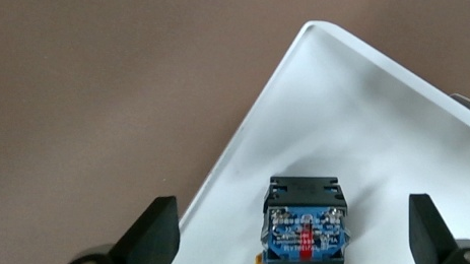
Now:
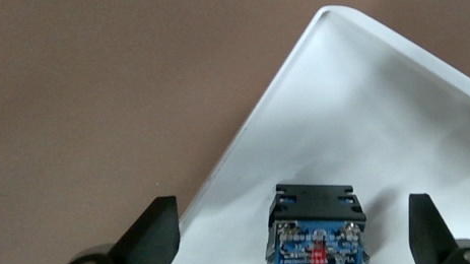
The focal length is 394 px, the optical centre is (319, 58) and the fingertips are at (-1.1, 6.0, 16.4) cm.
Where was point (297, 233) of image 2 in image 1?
[287, 217]
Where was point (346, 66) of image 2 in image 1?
[332, 73]
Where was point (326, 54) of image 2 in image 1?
[313, 62]
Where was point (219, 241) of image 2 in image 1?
[221, 227]
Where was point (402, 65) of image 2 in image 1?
[381, 74]
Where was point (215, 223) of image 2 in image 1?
[215, 213]
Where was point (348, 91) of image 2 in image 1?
[334, 95]
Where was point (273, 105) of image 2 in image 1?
[266, 108]
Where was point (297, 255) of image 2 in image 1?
[288, 236]
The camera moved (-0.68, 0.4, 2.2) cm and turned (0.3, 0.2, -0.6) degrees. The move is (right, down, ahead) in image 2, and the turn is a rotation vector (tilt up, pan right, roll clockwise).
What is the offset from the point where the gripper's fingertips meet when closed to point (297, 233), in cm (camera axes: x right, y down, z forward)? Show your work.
Match in image 1: (287, 217)
Lens distortion: small
Corrected for the turn = (287, 217) rotated by (-0.3, -0.2, 0.6) degrees = (284, 219)
Disparity in y = 219 - 233 = -14 px
Pixels from centre = 219 - 58 = 161 px
Depth = (focal length * move down - pixels from centre * move ahead) / disparity = (394 * 0.4 - 161 * 2.2) / (-14) = (157.6 - 354.2) / (-14) = -196.6 / (-14) = 14.0 cm
Right of the camera = (x - centre x) * depth / focal length = (297 - 319) * 14.0 / 394 = -0.8 cm
Down from the camera = (y - centre y) * depth / focal length = (233 - 58) * 14.0 / 394 = 6.2 cm
Offset = (right, down, depth) - fingertips = (-0.8, 6.2, 14.0) - (-1.1, 6.0, 16.4) = (0.3, 0.2, -2.4) cm
Is that point where the fingertips would close? yes
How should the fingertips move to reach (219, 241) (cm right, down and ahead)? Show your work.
Match in image 1: (221, 227)
Lens distortion: small
Corrected for the turn = (221, 227) rotated by (-0.3, -0.2, 0.6) degrees = (218, 229)
Disparity in y = 229 - 241 = -12 px
Pixels from centre = 229 - 58 = 171 px
Depth = (focal length * move down - pixels from centre * move ahead) / disparity = (394 * 0.4 - 171 * 2.2) / (-12) = (157.6 - 376.2) / (-12) = -218.6 / (-12) = 18.2 cm
Right of the camera = (x - centre x) * depth / focal length = (219 - 319) * 18.2 / 394 = -4.6 cm
Down from the camera = (y - centre y) * depth / focal length = (241 - 58) * 18.2 / 394 = 8.5 cm
Offset = (right, down, depth) - fingertips = (-4.6, 8.5, 18.2) - (-1.1, 6.0, 16.4) = (-3.5, 2.5, 1.8) cm
Is that point where the fingertips would close? no
